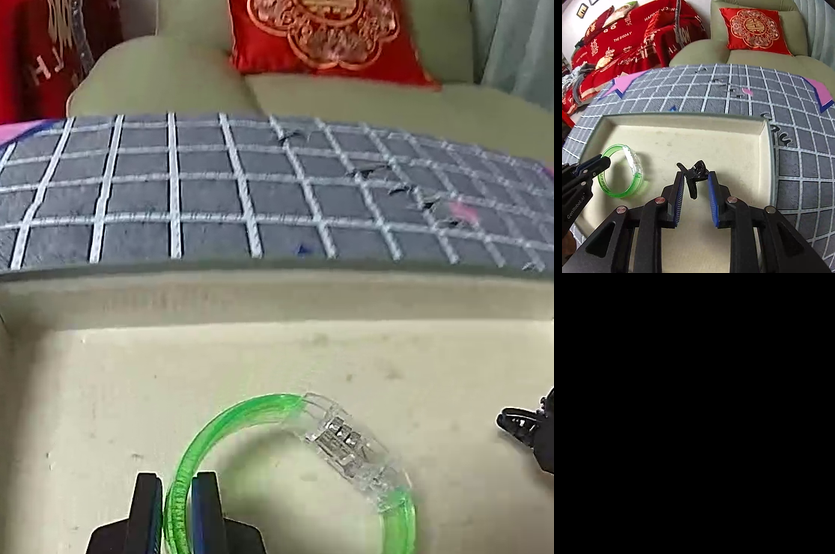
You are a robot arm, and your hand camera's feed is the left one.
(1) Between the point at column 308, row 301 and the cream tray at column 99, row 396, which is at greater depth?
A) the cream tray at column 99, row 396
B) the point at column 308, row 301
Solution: B) the point at column 308, row 301
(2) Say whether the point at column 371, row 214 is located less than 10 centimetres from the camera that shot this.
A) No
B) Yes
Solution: A) No
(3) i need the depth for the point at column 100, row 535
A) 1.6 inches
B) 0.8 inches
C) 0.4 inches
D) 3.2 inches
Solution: D) 3.2 inches
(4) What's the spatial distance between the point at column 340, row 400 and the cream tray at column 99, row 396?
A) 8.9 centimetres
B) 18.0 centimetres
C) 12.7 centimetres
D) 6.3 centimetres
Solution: A) 8.9 centimetres
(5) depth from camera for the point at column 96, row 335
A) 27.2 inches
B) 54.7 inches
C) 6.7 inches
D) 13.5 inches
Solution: C) 6.7 inches
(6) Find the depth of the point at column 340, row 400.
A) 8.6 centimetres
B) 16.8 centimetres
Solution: B) 16.8 centimetres
